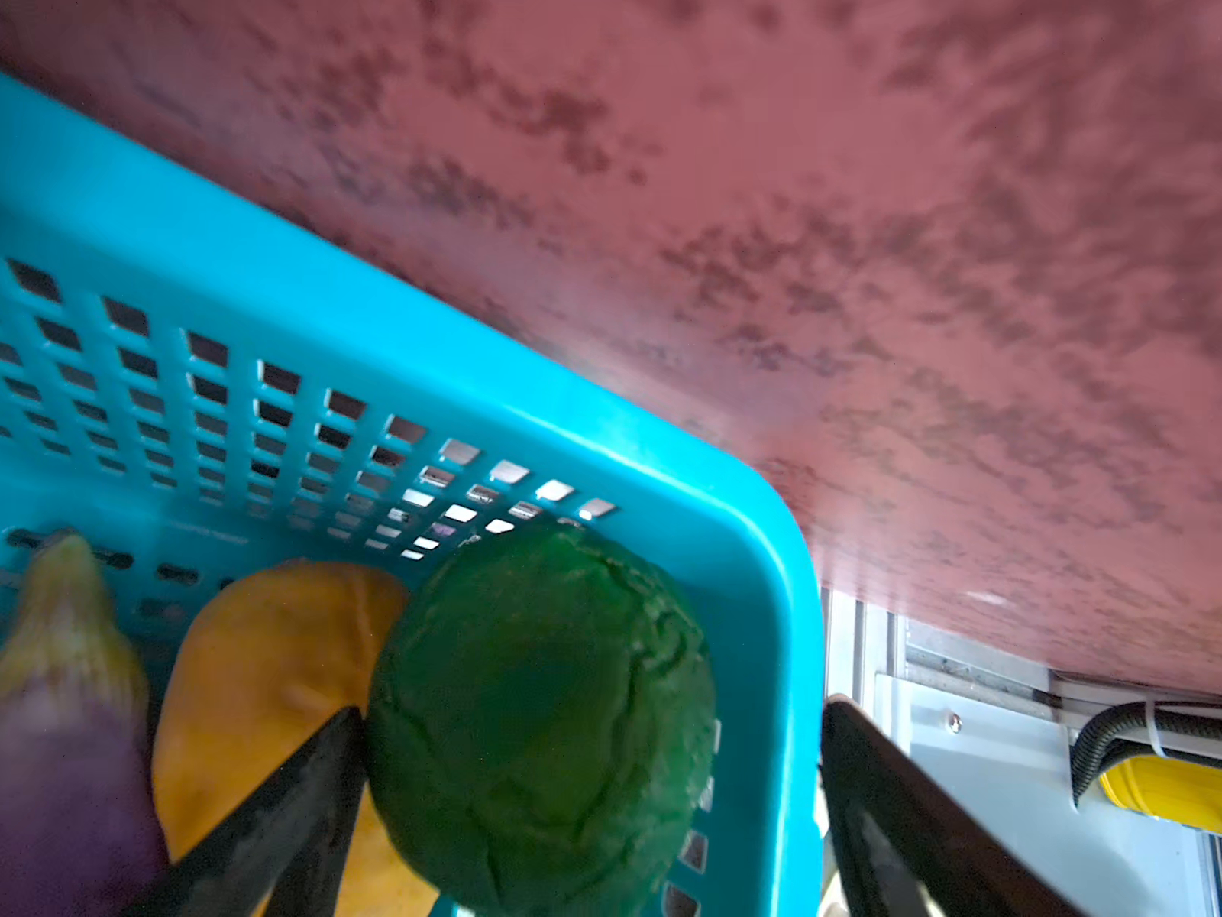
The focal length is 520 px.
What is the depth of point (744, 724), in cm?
11.6
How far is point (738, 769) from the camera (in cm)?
11.5
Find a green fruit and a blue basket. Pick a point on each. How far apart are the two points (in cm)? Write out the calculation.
Green fruit: pixel (544, 679), depth ≈ 8.5 cm
Blue basket: pixel (141, 371), depth ≈ 8.9 cm
Difference in the image plane ≈ 8.5 cm
Depth difference = 8.9 - 8.5 = 0.4 cm
Distance = sqrt(difference in the image plane^2 + depth difference^2) = sqrt(8.5^2 + 0.4^2) = 8.5 cm
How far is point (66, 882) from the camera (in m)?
0.10
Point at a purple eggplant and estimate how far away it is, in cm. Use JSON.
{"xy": [59, 842], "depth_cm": 9.9}
